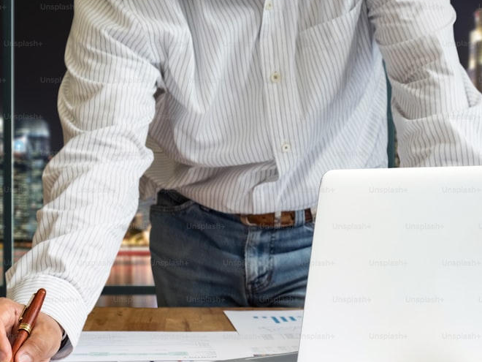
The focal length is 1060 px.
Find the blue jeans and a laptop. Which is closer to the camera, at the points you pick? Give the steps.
Blue jeans: at (226, 257), depth: about 184.1 cm
Laptop: at (410, 284), depth: about 117.5 cm
Depths: 117.5 < 184.1
Answer: laptop
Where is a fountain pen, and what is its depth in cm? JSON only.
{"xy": [22, 333], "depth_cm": 129.2}
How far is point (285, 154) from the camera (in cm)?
174.1
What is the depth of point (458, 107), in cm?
158.7
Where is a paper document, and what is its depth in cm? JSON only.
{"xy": [156, 346], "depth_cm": 147.1}
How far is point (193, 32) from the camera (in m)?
1.763
